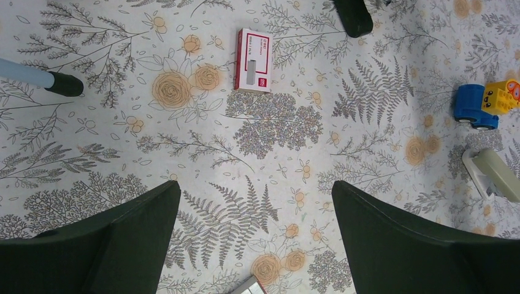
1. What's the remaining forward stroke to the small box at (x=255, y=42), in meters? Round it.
about 0.20 m
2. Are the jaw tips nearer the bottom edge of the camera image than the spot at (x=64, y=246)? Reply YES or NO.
NO
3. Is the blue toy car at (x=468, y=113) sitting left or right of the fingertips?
right
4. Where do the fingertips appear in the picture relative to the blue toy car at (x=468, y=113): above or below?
below
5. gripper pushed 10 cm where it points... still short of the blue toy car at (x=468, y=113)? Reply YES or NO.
YES
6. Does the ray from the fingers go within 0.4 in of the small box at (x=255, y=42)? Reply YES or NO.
NO
